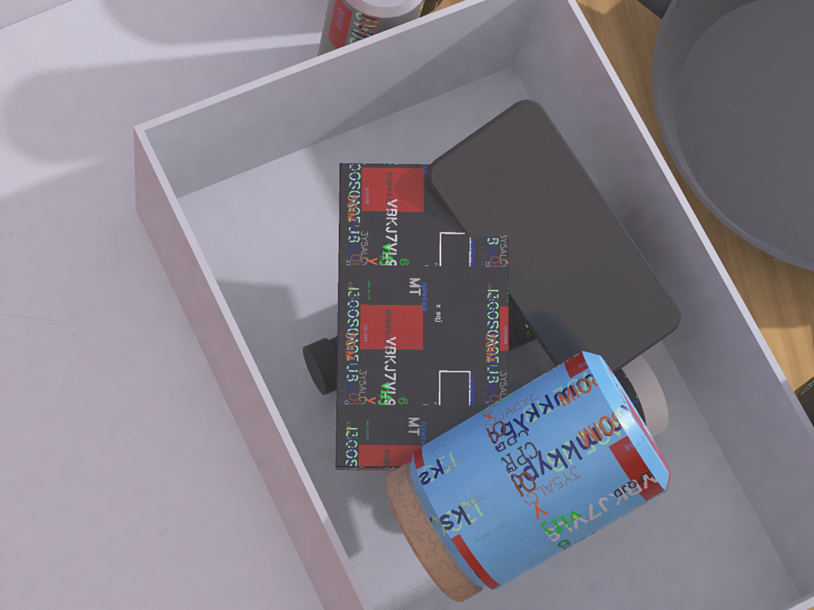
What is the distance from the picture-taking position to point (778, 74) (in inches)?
43.79

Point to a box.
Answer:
[412, 318]

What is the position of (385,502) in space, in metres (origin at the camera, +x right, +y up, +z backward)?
(-0.012, -0.114, -0.987)

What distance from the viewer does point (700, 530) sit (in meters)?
1.008

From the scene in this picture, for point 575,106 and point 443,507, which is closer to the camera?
point 443,507

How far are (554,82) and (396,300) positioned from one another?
206 millimetres

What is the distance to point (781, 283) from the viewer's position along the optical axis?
3.509 feet

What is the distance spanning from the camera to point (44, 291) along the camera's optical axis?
100.3cm

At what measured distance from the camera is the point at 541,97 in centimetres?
106.6

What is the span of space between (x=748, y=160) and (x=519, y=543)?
0.371 m

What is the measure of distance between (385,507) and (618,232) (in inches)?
8.28

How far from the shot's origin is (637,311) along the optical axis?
0.928 meters

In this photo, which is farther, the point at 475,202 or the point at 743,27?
the point at 743,27

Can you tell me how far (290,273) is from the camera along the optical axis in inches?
40.30

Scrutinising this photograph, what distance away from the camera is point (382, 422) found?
0.903 metres

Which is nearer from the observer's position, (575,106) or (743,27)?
(575,106)

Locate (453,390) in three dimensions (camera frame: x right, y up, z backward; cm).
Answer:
(2.5, -4.5, -90.6)

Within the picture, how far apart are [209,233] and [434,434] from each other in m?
0.211
